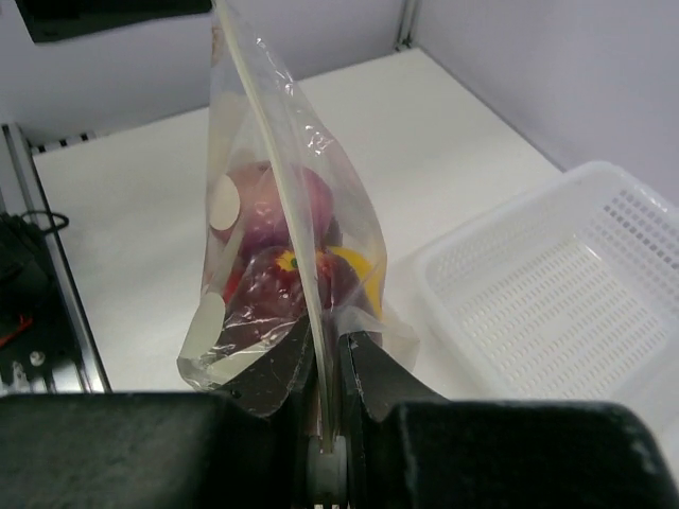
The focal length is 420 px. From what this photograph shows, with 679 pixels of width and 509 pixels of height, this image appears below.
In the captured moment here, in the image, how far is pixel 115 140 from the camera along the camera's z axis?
23.94 inches

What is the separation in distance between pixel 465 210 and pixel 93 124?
59.7cm

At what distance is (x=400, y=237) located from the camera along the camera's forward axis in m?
0.563

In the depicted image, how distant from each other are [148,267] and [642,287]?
629 mm

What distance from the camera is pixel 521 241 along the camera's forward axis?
0.537 meters

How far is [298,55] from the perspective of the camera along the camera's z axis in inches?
30.44

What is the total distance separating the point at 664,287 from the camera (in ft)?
1.704

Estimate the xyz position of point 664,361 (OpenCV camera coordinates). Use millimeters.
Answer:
(384, 122, 485)

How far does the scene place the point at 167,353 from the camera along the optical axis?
0.445 m

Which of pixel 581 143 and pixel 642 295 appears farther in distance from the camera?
pixel 581 143

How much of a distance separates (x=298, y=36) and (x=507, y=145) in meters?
0.416

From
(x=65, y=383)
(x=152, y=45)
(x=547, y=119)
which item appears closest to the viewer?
(x=65, y=383)

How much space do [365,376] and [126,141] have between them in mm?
645

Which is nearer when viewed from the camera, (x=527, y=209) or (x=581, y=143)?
(x=527, y=209)

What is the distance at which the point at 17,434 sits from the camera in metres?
0.031

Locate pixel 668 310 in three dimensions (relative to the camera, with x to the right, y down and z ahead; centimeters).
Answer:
(41.7, 6.6, 52.0)

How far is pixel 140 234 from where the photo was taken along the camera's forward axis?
0.524m

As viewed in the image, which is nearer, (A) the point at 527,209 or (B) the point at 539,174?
(A) the point at 527,209

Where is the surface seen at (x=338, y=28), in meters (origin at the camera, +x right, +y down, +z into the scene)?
(-0.001, -0.432, 0.775)

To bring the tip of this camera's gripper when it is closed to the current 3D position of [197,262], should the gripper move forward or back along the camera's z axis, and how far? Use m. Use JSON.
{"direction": "forward", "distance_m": 0.361}

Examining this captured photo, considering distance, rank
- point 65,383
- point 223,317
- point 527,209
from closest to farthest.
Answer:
point 223,317 → point 65,383 → point 527,209

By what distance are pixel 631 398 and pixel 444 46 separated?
2.193 ft

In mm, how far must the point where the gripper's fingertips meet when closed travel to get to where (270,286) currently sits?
29

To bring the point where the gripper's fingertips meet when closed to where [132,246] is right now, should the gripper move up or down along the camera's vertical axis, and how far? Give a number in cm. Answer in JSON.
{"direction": "up", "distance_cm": 3.4}

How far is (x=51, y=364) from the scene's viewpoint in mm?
420

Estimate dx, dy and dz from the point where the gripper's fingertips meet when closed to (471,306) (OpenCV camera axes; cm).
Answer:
(16.6, 4.0, 35.9)

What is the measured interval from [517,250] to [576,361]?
0.496 feet
